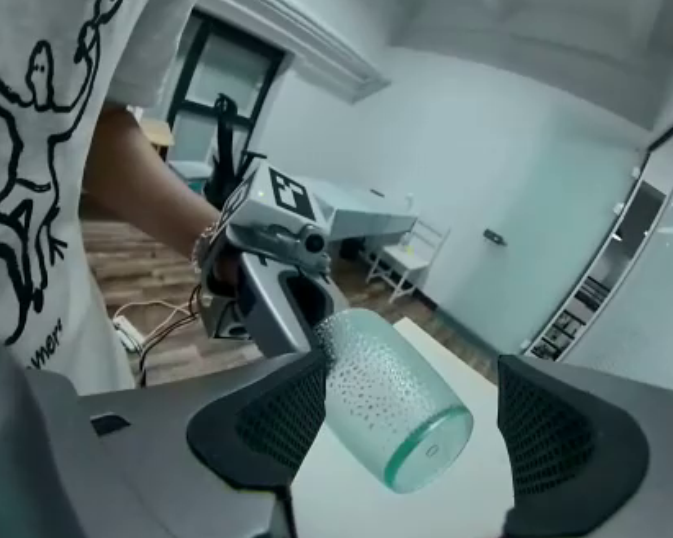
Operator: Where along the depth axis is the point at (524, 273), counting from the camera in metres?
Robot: 1.75 meters
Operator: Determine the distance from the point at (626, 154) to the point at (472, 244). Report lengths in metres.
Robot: 1.61 meters
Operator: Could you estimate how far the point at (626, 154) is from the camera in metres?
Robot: 0.95 meters
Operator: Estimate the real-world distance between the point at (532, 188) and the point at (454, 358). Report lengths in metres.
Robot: 1.79 meters
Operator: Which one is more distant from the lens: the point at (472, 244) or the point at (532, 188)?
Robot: the point at (472, 244)
